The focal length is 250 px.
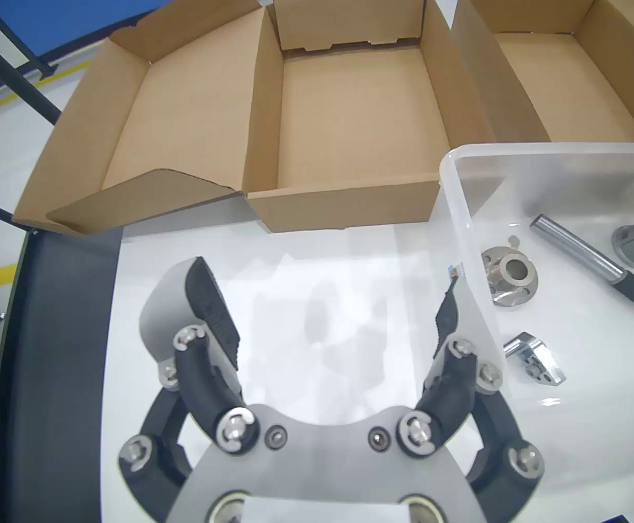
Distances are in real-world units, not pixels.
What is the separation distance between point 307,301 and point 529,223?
23.3 cm

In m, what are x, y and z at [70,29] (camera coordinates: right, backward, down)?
(-1.217, -1.048, -1.150)

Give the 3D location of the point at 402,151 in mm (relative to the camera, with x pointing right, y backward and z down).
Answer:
(95, -276, -123)

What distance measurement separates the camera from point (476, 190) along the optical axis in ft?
0.657

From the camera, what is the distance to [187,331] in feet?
0.277

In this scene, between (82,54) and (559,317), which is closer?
(559,317)

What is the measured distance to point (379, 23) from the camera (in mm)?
318

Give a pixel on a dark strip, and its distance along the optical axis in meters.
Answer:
[56,364], 0.245 meters

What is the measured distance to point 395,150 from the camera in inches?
10.93

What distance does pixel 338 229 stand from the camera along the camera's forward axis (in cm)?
24.7

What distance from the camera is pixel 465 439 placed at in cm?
17.9

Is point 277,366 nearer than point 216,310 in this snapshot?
No

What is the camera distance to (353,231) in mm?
245

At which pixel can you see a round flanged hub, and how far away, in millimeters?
[509,274], 213 millimeters

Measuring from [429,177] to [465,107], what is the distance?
0.379 feet

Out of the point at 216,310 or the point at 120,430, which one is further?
the point at 120,430

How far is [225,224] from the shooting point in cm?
26.3

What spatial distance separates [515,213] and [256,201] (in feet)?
0.810

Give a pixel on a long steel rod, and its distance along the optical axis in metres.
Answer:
[583,255], 0.213 metres

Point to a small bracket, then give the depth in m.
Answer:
(537, 359), 0.185 m

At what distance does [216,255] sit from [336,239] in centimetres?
12.3
